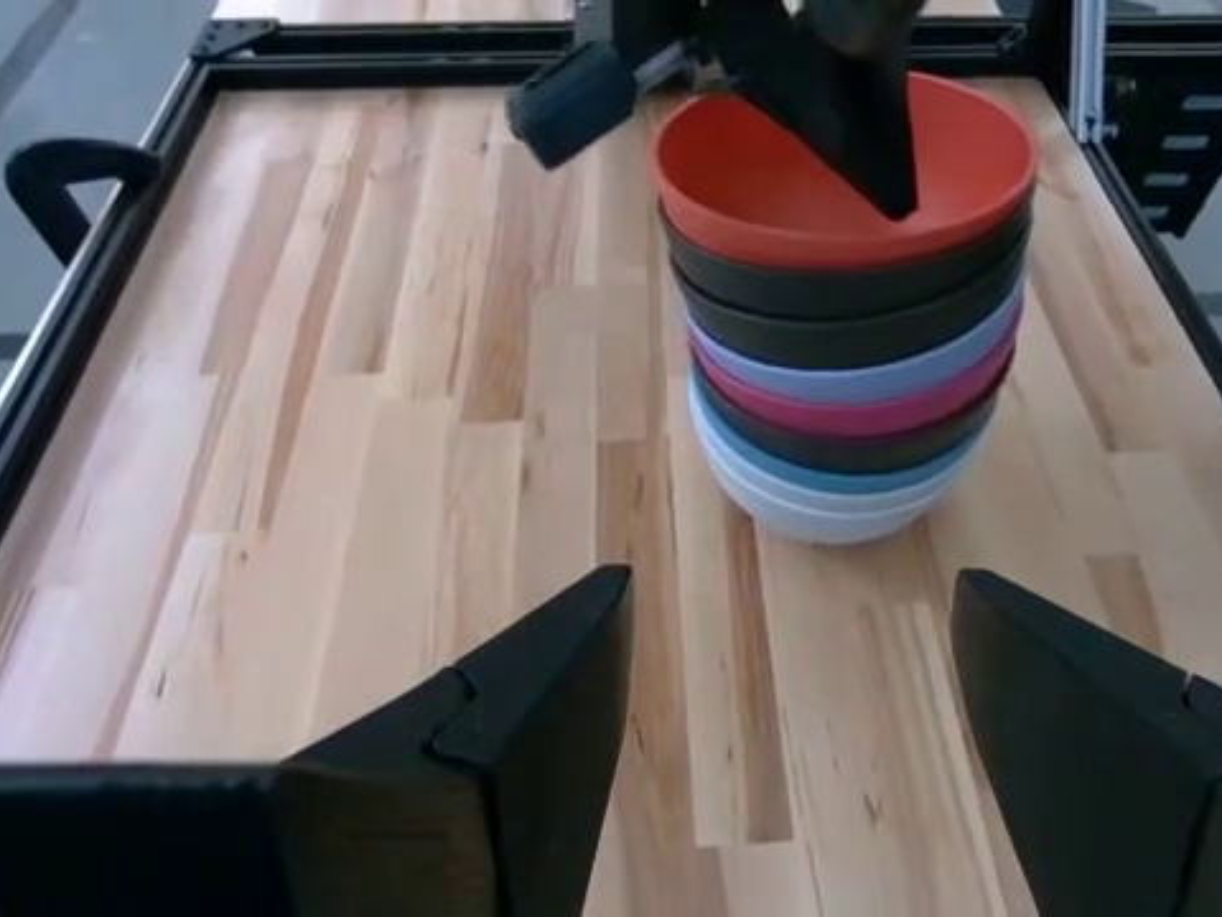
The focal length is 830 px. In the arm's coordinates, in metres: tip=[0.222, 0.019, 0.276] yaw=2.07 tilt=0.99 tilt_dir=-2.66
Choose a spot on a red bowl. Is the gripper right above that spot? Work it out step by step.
Red bowl: pixel (770, 194)
Where the gripper would land: below the image
Error right in the image ≈ 0.007 m
Error up in the image ≈ 0.257 m
Image right, in the arm's axes = (cos(yaw), sin(yaw)) = (cos(2.07), sin(2.07)) = (-0.479, 0.878)
Image up, in the arm's axes = (-sin(yaw), cos(yaw)) = (-0.878, -0.479)
Move = error right · image right + error up · image up = 0.007 · (-0.479, 0.878) + 0.257 · (-0.878, -0.479) = (-0.229, -0.117) m
New position = tip + move = (0.222, 0.019) + (-0.229, -0.117) = (-0.007, -0.098) m
Distance to move = √((-0.229)² + (-0.117)²) = 0.257 m
Lined up (within 0.02 m)? 0.257 ≥ 0.02, so no
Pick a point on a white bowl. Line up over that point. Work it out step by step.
White bowl: pixel (828, 500)
Where the gripper would land: below the image
Error right in the image ≈ 0.036 m
Error up in the image ≈ 0.156 m
Image right, in the arm's axes = (cos(yaw), sin(yaw)) = (cos(2.07), sin(2.07)) = (-0.479, 0.878)
Image up, in the arm's axes = (-sin(yaw), cos(yaw)) = (-0.878, -0.479)
Move = error right · image right + error up · image up = 0.036 · (-0.479, 0.878) + 0.156 · (-0.878, -0.479) = (-0.154, -0.043) m
New position = tip + move = (0.222, 0.019) + (-0.154, -0.043) = (0.068, -0.024) m
Distance to move = √((-0.154)² + (-0.043)²) = 0.160 m
Lined up already (within 0.02 m)? 0.160 ≥ 0.02, so no
